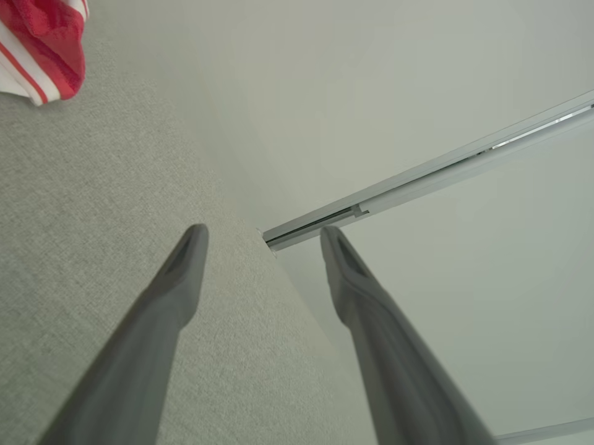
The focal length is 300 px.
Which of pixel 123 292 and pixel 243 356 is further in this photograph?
pixel 243 356

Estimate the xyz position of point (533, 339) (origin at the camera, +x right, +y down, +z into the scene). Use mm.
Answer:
(665, 330, 885)

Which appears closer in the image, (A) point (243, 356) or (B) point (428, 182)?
(A) point (243, 356)

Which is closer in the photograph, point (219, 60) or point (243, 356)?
point (243, 356)

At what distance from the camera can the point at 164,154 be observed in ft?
0.977

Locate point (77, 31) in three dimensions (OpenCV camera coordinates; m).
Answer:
(-0.136, -0.118, 0.170)

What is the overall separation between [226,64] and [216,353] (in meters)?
0.563

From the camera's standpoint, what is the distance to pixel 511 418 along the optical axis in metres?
1.044

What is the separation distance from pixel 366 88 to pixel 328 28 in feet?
0.439

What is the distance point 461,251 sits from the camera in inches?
30.72

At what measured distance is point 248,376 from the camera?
0.886 feet

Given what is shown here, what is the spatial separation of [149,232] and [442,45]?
620mm

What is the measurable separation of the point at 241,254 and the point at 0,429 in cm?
25.4

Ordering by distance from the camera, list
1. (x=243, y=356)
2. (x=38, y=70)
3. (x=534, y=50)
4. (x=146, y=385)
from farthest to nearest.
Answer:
(x=534, y=50), (x=243, y=356), (x=38, y=70), (x=146, y=385)

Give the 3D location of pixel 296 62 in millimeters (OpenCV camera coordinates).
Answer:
(0, -320, 595)

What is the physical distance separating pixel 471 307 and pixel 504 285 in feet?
0.326

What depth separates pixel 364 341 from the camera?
0.072 metres

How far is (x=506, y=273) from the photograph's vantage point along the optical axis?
79.9 cm

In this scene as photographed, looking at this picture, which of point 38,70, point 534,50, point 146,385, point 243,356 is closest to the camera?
point 146,385

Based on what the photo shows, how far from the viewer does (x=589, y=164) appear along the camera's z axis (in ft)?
2.207

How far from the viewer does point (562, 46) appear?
561 millimetres

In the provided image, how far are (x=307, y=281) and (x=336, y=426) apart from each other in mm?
470

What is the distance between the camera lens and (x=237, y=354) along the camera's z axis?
0.267m
